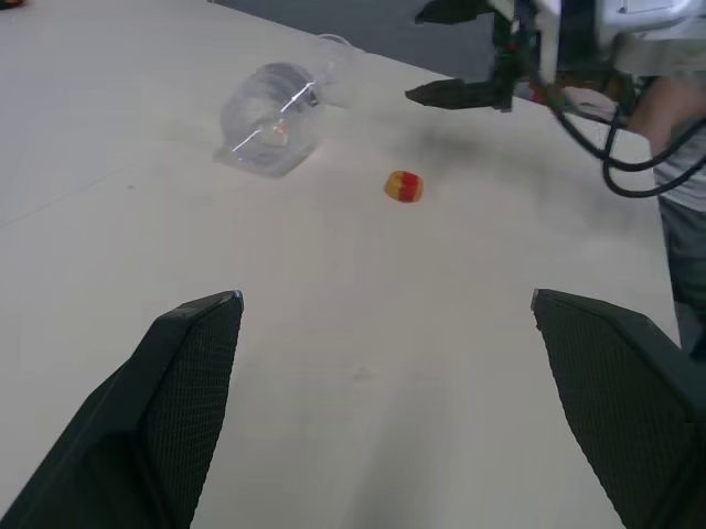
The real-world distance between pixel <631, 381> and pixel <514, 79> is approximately 309mm.
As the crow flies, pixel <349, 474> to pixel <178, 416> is 122mm.
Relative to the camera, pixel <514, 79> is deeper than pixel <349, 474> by 151mm.
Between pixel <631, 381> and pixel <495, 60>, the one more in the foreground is pixel <631, 381>.
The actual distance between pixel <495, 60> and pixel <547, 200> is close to 120mm.
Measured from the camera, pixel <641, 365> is 65mm away.
